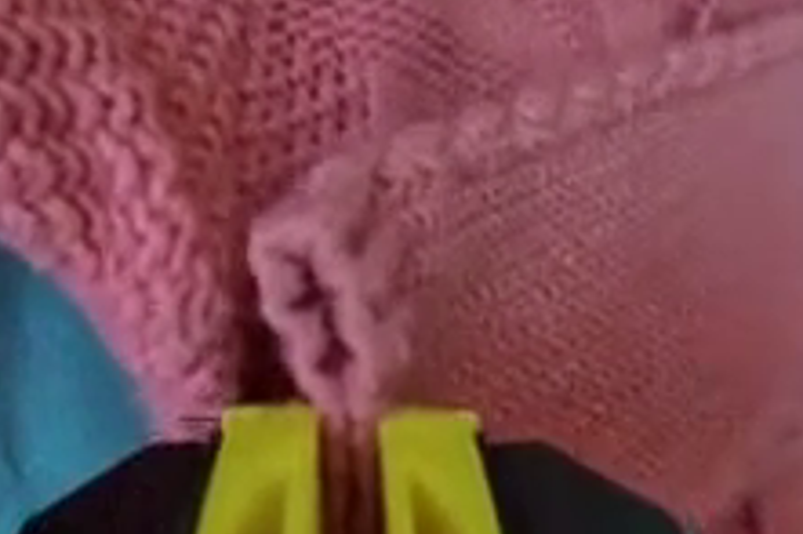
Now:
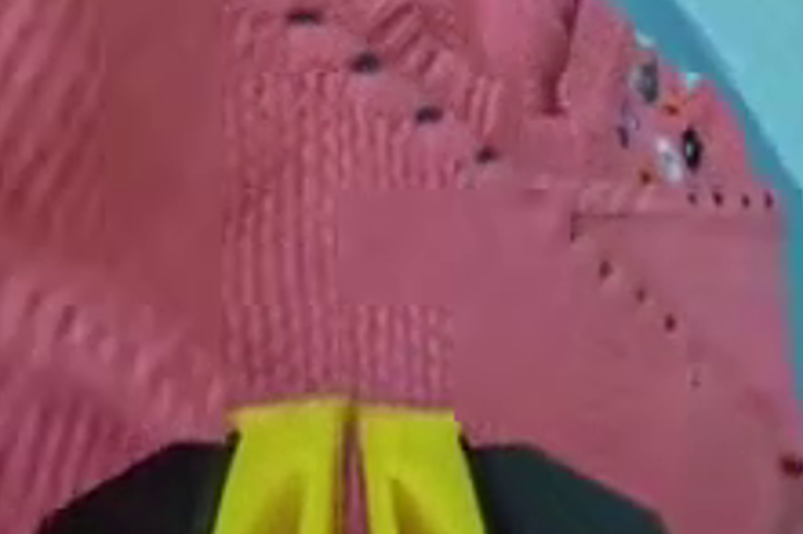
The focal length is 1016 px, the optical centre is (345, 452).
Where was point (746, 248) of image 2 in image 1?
out of view
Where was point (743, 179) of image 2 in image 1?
out of view
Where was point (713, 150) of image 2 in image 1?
out of view
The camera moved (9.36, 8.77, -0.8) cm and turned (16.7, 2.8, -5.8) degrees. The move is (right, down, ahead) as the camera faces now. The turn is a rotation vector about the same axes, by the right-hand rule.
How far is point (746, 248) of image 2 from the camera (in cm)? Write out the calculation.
Match in image 1: out of view, so can't triangulate
Depth by eye ≈ 66.7 cm
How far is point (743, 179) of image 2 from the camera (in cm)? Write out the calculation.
Match in image 1: out of view, so can't triangulate
Depth by eye ≈ 69.0 cm
